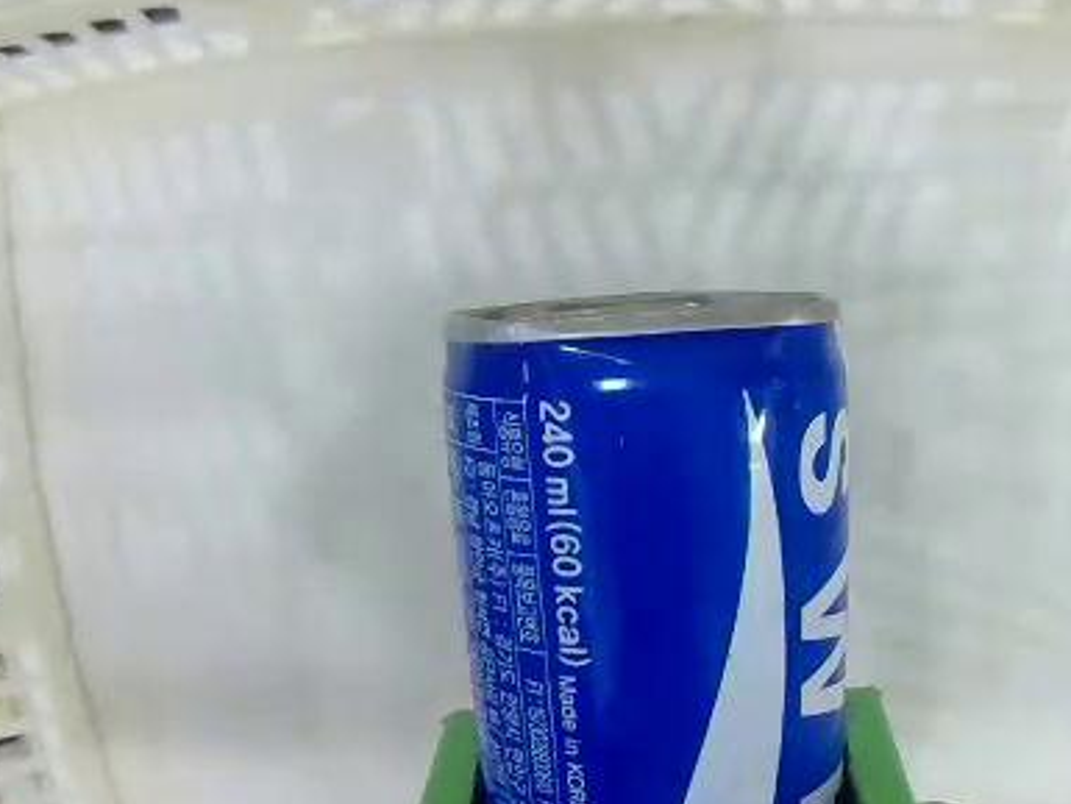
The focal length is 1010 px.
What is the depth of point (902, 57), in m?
0.210
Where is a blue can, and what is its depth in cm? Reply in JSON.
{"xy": [649, 477], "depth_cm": 10.5}
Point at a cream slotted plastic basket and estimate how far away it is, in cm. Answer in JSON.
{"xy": [132, 121], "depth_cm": 21.9}
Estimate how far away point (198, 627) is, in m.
0.253
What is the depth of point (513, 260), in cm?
22.6
